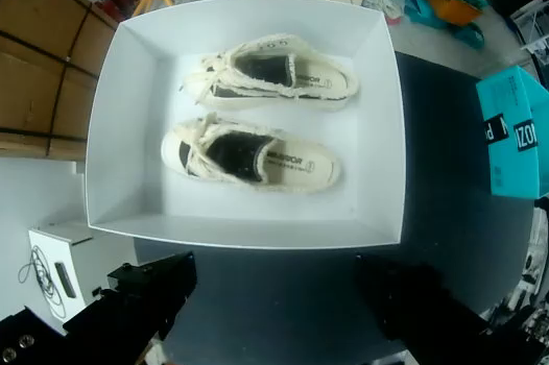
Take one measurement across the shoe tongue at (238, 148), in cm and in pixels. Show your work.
Actual span: about 5.6 cm
Edge pixels: (234, 175), (241, 133)
Span in the image = sqrt((241 - 234)^2 + (175 - 133)^2) = 43 px
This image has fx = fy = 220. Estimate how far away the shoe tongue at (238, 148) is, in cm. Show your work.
Distance from the camera = focal length * actual span / span in the image = 220 * 5.6 / 43 = 28.7 cm
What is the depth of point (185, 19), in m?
0.234
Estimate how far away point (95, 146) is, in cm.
21.4
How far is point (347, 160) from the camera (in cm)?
34.4
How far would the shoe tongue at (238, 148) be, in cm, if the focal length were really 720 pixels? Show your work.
Distance from the camera = focal length * actual span / span in the image = 720 * 5.6 / 43 = 93.8 cm
